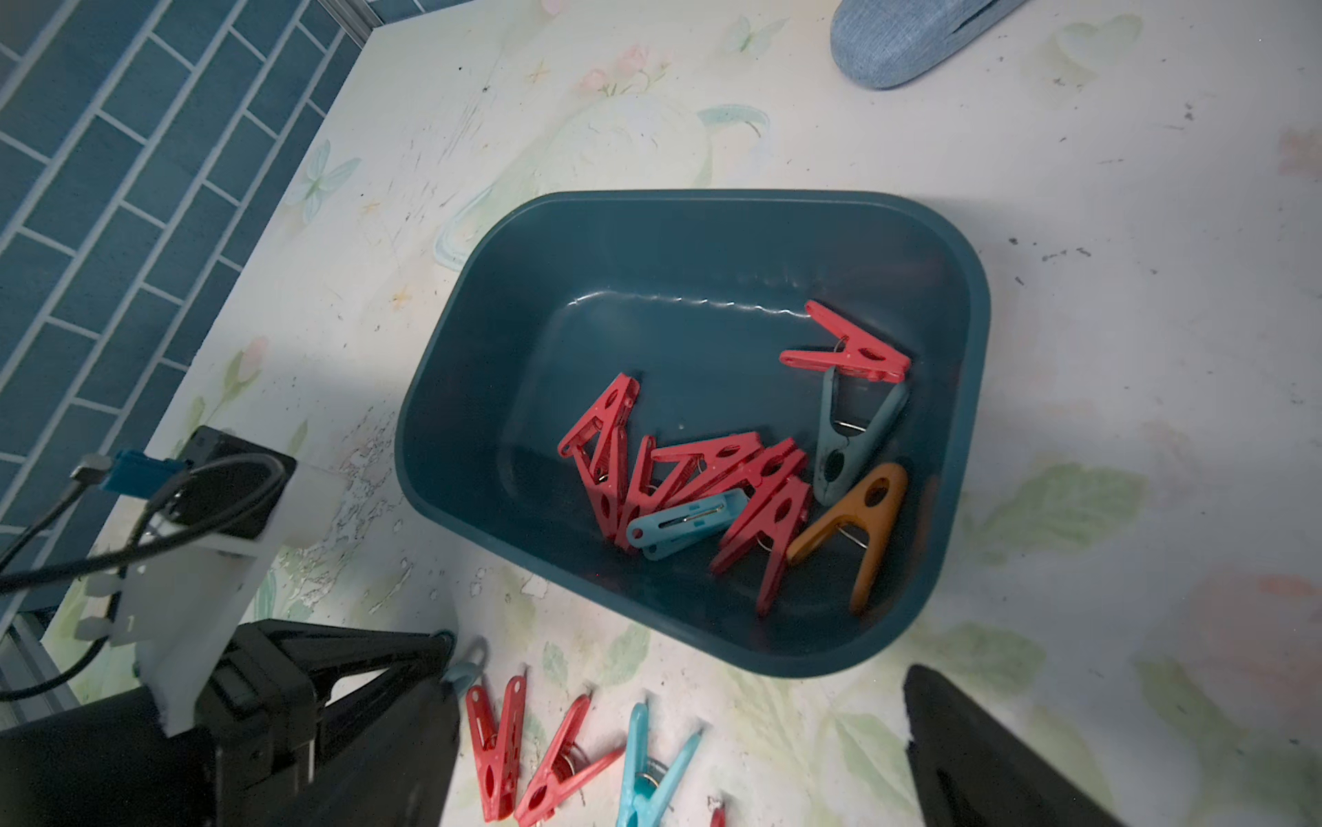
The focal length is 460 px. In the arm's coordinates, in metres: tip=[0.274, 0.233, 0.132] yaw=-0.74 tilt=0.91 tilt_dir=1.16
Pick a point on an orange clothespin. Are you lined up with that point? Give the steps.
Orange clothespin: pixel (869, 506)
Where the gripper would land if it went straight down: (737, 673)
Error right in the image ≈ 0.046 m
Error up in the image ≈ 0.057 m
Image right, in the arm's axes = (cos(yaw), sin(yaw)) = (cos(-0.74), sin(-0.74)) = (0.738, -0.674)
Image up, in the arm's axes = (-sin(yaw), cos(yaw)) = (0.674, 0.738)
Move = error right × image right + error up × image up = 0.046 × (0.738, -0.674) + 0.057 × (0.674, 0.738) = (0.072, 0.011) m
New position = tip + move = (0.274, 0.233) + (0.072, 0.011) = (0.346, 0.244) m
Length of the move = √(0.072² + 0.011²) = 0.073 m
Lined up (within 0.02 m)? 0.073 ≥ 0.02, so no
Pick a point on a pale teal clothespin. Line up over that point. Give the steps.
Pale teal clothespin: pixel (644, 794)
Where the gripper would land if it went straight down: (737, 673)
Error right in the image ≈ -0.057 m
Error up in the image ≈ -0.049 m
Image right, in the arm's axes = (cos(yaw), sin(yaw)) = (cos(-0.74), sin(-0.74)) = (0.738, -0.674)
Image up, in the arm's axes = (-sin(yaw), cos(yaw)) = (0.674, 0.738)
Move = error right × image right + error up × image up = -0.057 × (0.738, -0.674) + (-0.049) × (0.674, 0.738) = (-0.075, 0.002) m
New position = tip + move = (0.274, 0.233) + (-0.075, 0.002) = (0.199, 0.235) m
Length of the move = √((-0.075)² + 0.002²) = 0.075 m
Already lined up (within 0.02 m)? 0.075 ≥ 0.02, so no
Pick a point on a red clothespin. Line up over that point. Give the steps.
Red clothespin: pixel (869, 360)
Where the gripper would land if it went straight down: (737, 673)
Error right in the image ≈ 0.055 m
Error up in the image ≈ 0.119 m
Image right, in the arm's axes = (cos(yaw), sin(yaw)) = (cos(-0.74), sin(-0.74)) = (0.738, -0.674)
Image up, in the arm's axes = (-sin(yaw), cos(yaw)) = (0.674, 0.738)
Move = error right × image right + error up × image up = 0.055 × (0.738, -0.674) + 0.119 × (0.674, 0.738) = (0.121, 0.051) m
New position = tip + move = (0.274, 0.233) + (0.121, 0.051) = (0.395, 0.284) m
Length of the move = √(0.121² + 0.051²) = 0.131 m
Already lined up (within 0.02 m)? 0.131 ≥ 0.02, so no
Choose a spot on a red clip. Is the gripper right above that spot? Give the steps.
Red clip: pixel (493, 742)
Where the gripper would land if it went straight down: (737, 673)
Error right in the image ≈ -0.140 m
Error up in the image ≈ -0.038 m
Image right, in the arm's axes = (cos(yaw), sin(yaw)) = (cos(-0.74), sin(-0.74)) = (0.738, -0.674)
Image up, in the arm's axes = (-sin(yaw), cos(yaw)) = (0.674, 0.738)
Move = error right × image right + error up × image up = -0.140 × (0.738, -0.674) + (-0.038) × (0.674, 0.738) = (-0.129, 0.066) m
New position = tip + move = (0.274, 0.233) + (-0.129, 0.066) = (0.145, 0.299) m
Length of the move = √((-0.129)² + 0.066²) = 0.145 m
Lined up (within 0.02 m)? 0.145 ≥ 0.02, so no
